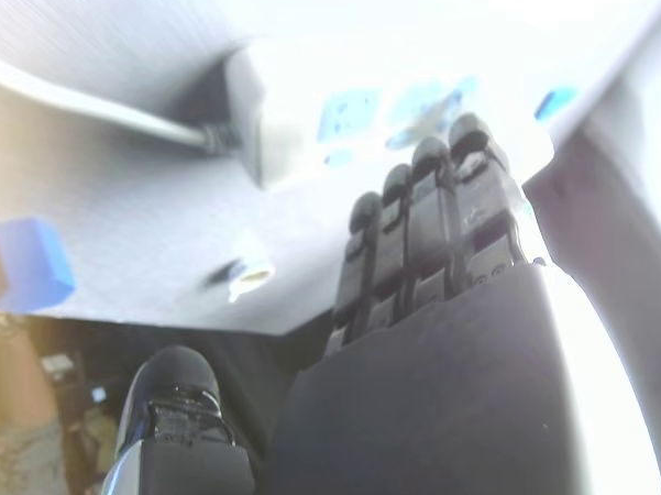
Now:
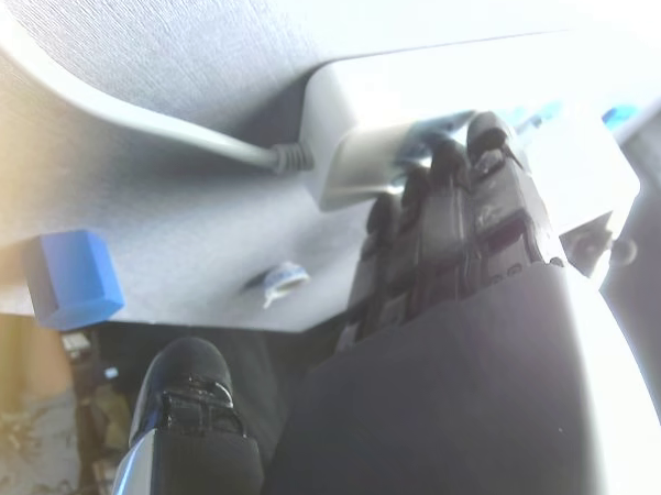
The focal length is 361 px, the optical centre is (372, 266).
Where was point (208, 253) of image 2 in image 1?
[163, 244]
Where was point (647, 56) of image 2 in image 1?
[571, 38]
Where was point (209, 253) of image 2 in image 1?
[165, 244]
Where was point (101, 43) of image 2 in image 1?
[24, 33]
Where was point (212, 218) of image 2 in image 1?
[160, 206]
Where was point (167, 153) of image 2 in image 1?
[103, 138]
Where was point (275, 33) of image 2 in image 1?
[186, 20]
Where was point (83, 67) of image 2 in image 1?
[10, 56]
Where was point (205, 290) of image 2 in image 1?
[168, 286]
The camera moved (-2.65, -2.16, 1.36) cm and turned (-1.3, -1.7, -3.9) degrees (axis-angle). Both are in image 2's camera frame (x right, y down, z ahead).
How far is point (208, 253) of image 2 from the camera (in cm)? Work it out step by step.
Match in image 1: (163, 244)
Lens distortion: small
With the camera's turn undone = (163, 244) rotated by (1.3, 1.7, 3.9) degrees = (179, 223)
Parallax in y = 223 - 253 = -30 px
Pixels from centre = 223 - 266 = -43 px
Depth = (focal length * move down - pixels from centre * move ahead) / parallax = (361 * (-2.16) - (-43) * 1.36) / (-30) = (-779.76 - (-58.48)) / (-30) = -721.28 / (-30) = 24.0 cm
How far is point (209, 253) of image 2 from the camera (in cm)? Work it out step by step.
Match in image 1: (165, 244)
Lens distortion: small
With the camera's turn undone = (165, 244) rotated by (1.3, 1.7, 3.9) degrees = (181, 223)
Parallax in y = 223 - 253 = -30 px
Pixels from centre = 223 - 266 = -43 px
Depth = (focal length * move down - pixels from centre * move ahead) / parallax = (361 * (-2.16) - (-43) * 1.36) / (-30) = (-779.76 - (-58.48)) / (-30) = -721.28 / (-30) = 24.0 cm
